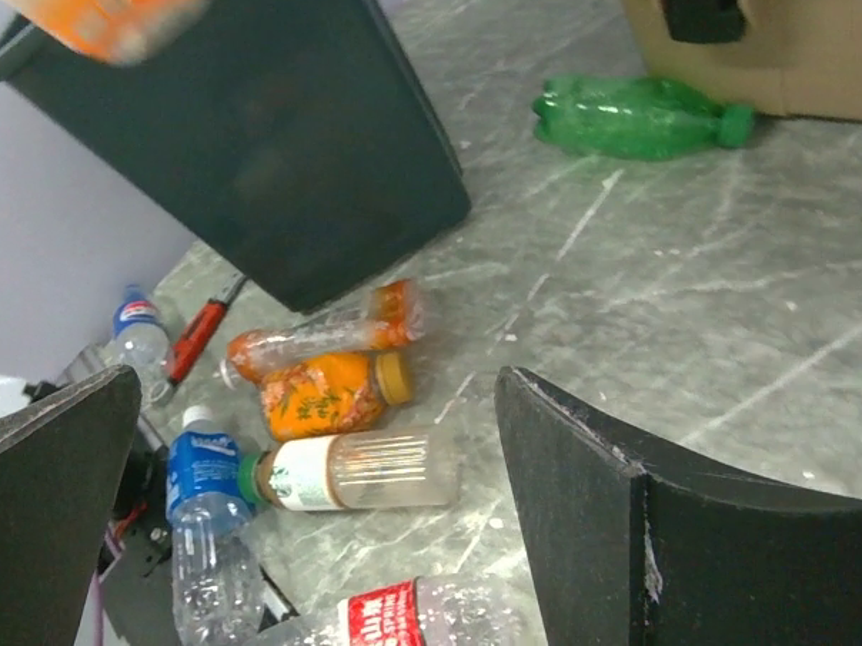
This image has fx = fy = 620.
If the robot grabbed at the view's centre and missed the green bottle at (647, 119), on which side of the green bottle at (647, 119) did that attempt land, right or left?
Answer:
Left
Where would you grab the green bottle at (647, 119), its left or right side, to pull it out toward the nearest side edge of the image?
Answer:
Right
